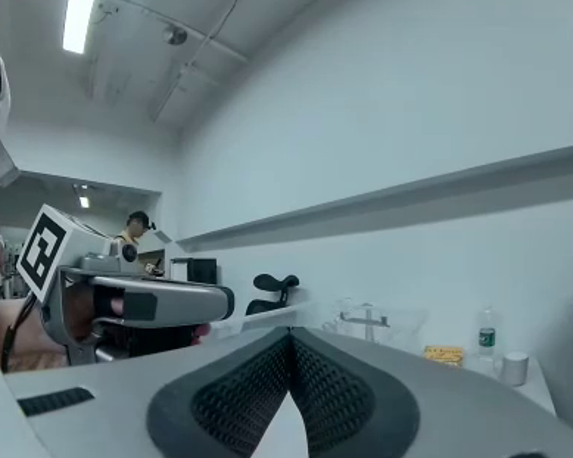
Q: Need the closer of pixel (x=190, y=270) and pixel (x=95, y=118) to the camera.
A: pixel (x=190, y=270)
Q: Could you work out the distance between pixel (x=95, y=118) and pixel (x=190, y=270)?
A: around 242 cm
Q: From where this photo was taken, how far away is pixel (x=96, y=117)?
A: around 209 cm
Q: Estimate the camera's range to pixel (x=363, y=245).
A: around 111 cm
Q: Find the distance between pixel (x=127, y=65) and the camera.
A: around 181 cm
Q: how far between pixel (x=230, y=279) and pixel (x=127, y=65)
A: around 258 cm
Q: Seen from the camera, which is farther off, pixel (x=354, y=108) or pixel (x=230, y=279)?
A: pixel (x=230, y=279)
